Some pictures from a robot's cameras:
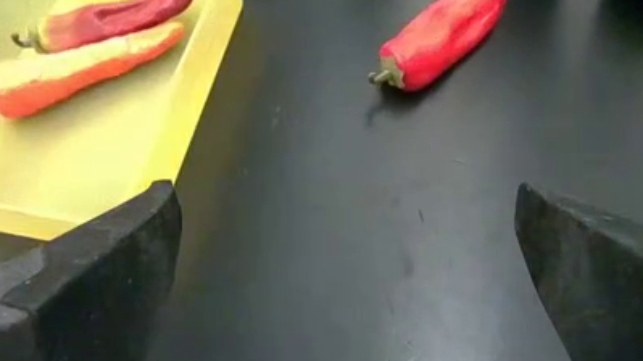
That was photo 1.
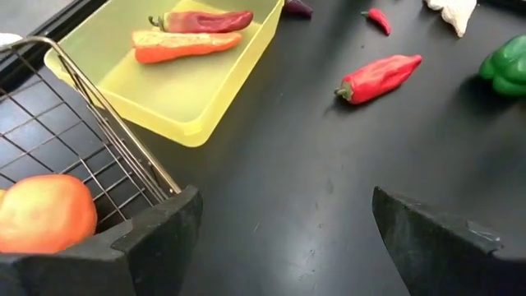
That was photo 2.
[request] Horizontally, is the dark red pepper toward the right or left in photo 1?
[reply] left
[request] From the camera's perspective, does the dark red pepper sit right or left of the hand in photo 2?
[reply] right
